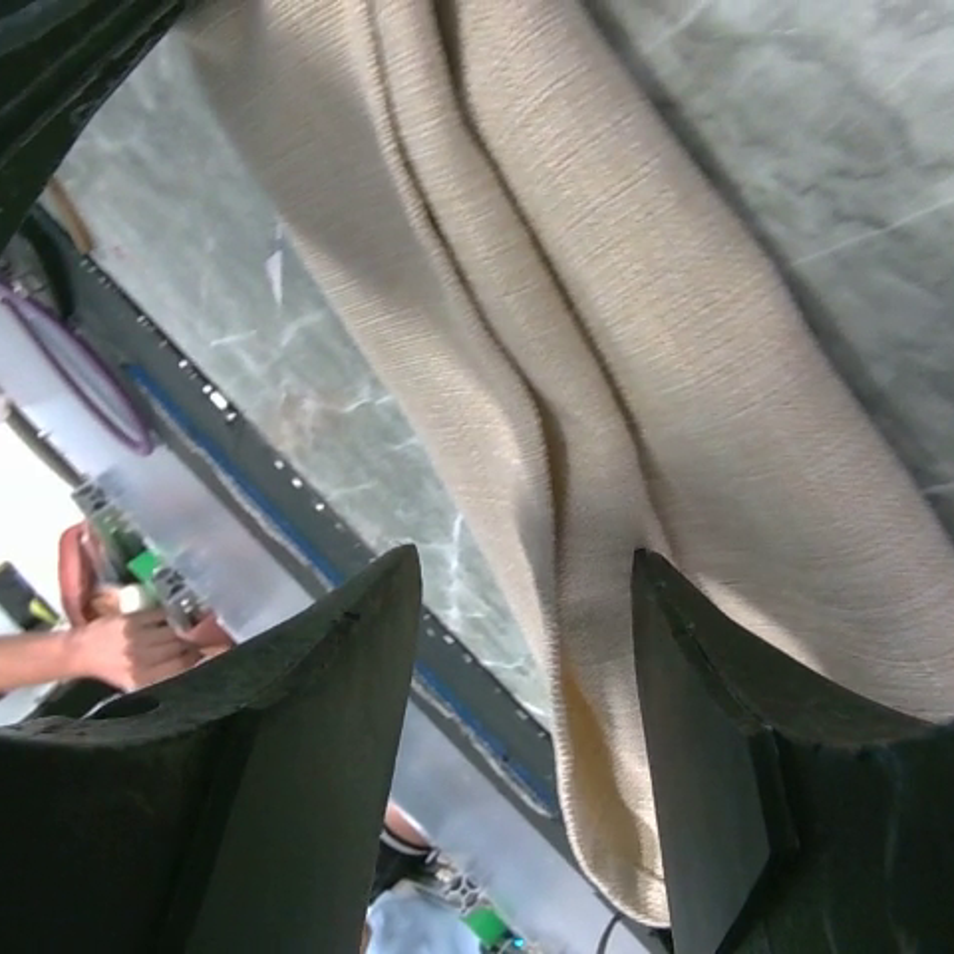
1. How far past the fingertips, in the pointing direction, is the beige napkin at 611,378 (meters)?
0.015 meters
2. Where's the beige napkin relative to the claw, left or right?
Right
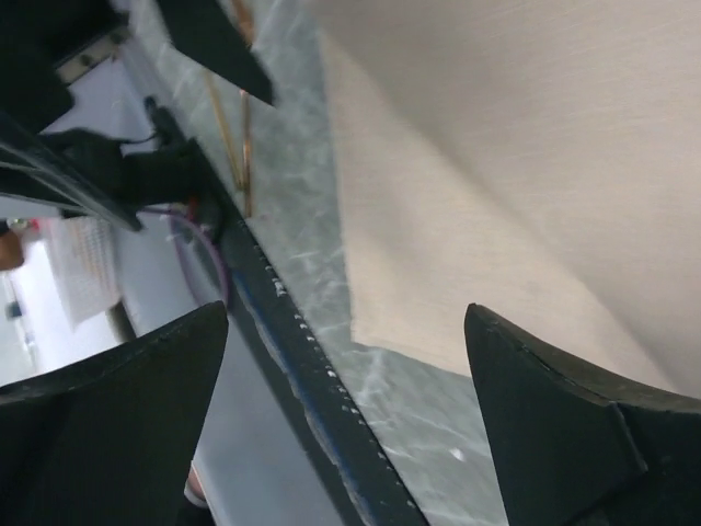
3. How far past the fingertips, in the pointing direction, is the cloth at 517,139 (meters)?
0.104 meters
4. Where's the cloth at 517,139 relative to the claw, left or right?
Right
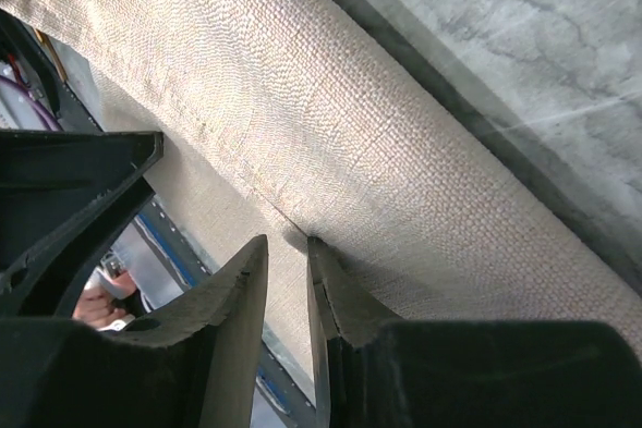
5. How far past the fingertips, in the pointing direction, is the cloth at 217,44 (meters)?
0.019 meters
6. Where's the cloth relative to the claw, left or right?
Left
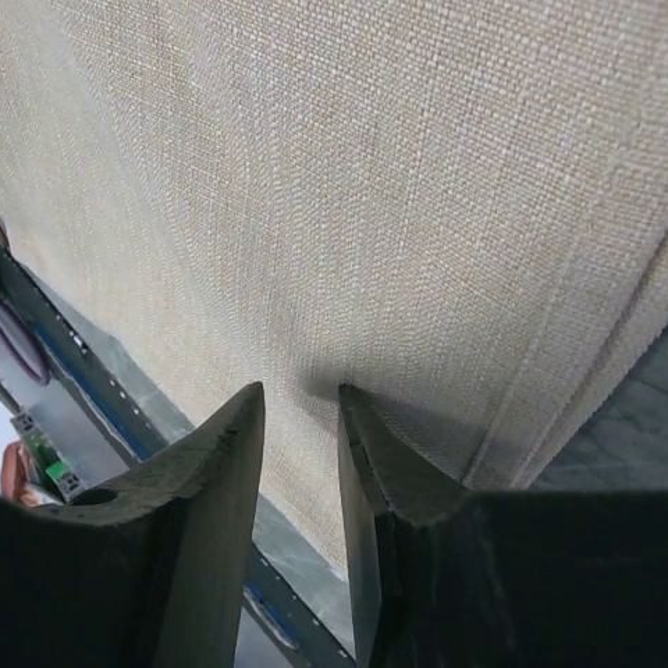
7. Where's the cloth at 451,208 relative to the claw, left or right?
Right
